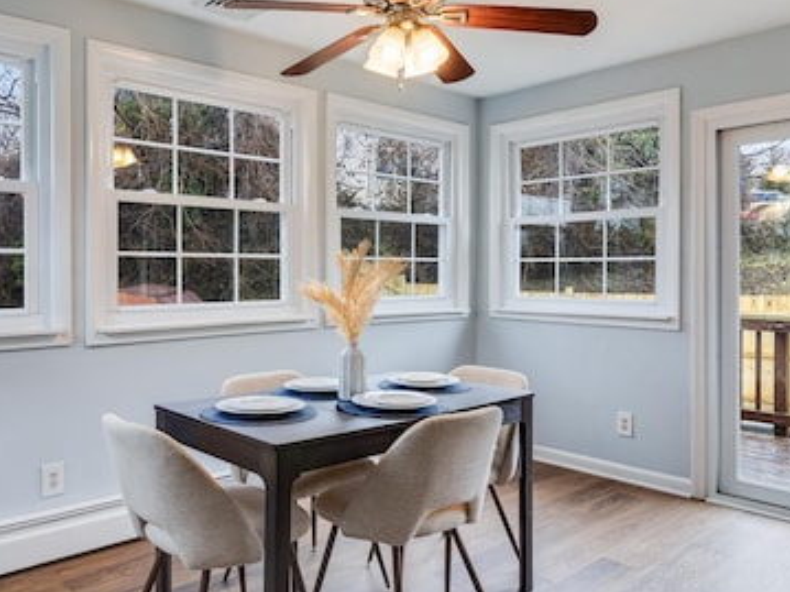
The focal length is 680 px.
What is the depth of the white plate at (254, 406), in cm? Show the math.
Edges: (214, 406), (306, 406)
True size ≈ 30.5 cm
Size in the image = 306 - 214 = 92 px
Distance from the camera = focal length × true size / size in the image = 680 × 30.5 / 92 = 225.4 cm
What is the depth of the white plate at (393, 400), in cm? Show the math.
Edges: (351, 398), (436, 402)
True size ≈ 29.4 cm
Size in the image = √((436 - 351)² + (402 - 398)²) = 85 px
Distance from the camera = focal length × true size / size in the image = 680 × 29.4 / 85 = 235.2 cm
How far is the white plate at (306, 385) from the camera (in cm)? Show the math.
Edges: (282, 385), (338, 385)
True size ≈ 21.7 cm
Size in the image = 338 - 282 = 56 px
Distance from the camera = focal length × true size / size in the image = 680 × 21.7 / 56 = 263.5 cm
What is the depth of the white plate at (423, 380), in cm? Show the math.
Edges: (387, 379), (459, 381)
True size ≈ 29.1 cm
Size in the image = √((459 - 387)² + (381 - 379)²) = 72 px
Distance from the camera = focal length × true size / size in the image = 680 × 29.1 / 72 = 274.8 cm
